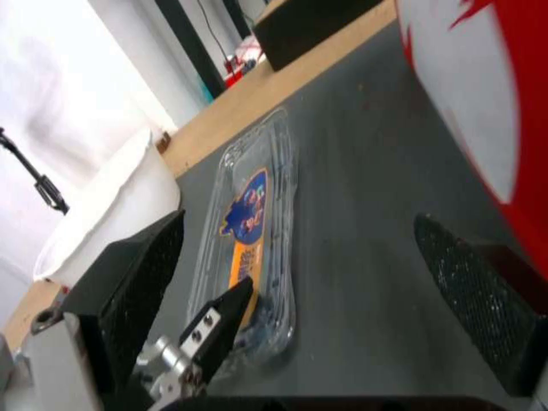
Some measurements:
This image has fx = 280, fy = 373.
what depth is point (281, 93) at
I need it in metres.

Approximately 0.473m.

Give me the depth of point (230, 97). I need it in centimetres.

Approximately 63.6cm.

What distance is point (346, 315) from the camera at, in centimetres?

Approximately 19.1cm.

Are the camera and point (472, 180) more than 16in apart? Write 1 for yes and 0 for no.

0

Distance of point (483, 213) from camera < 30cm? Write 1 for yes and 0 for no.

1

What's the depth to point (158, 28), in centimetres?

Approximately 77.1cm.

